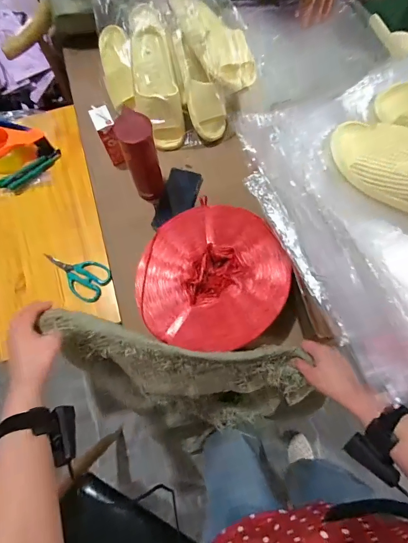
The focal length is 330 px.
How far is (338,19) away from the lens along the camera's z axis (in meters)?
0.861

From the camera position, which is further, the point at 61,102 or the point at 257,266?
the point at 61,102

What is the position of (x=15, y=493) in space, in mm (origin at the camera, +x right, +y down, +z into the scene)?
(-192, 226, 357)

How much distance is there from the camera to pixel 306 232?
0.474 meters

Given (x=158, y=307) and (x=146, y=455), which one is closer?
(x=158, y=307)

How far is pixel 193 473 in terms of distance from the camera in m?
1.241

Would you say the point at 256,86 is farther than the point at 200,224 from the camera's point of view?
Yes

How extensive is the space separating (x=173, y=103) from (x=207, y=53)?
129 mm

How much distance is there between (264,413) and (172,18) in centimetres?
94.5

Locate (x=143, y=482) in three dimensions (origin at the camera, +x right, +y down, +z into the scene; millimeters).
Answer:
(-217, 753, 1244)

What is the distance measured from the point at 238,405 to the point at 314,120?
702 mm

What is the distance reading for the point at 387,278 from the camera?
418 millimetres

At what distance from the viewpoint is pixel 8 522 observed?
33.3cm

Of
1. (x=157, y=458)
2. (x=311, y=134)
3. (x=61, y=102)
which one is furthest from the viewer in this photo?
(x=157, y=458)

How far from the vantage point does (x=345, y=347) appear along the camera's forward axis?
17.94 inches

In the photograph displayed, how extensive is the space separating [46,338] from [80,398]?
36.07 inches

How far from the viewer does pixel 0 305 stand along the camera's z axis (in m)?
0.728

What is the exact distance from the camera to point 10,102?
1.051 m

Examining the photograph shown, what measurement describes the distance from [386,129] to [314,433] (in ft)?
3.961

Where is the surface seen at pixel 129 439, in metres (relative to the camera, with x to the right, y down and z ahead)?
(-0.276, 0.623, 1.287)

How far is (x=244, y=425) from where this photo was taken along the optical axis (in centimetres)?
88.2

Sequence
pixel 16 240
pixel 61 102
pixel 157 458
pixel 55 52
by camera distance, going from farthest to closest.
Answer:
1. pixel 157 458
2. pixel 61 102
3. pixel 55 52
4. pixel 16 240

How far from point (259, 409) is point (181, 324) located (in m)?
0.416
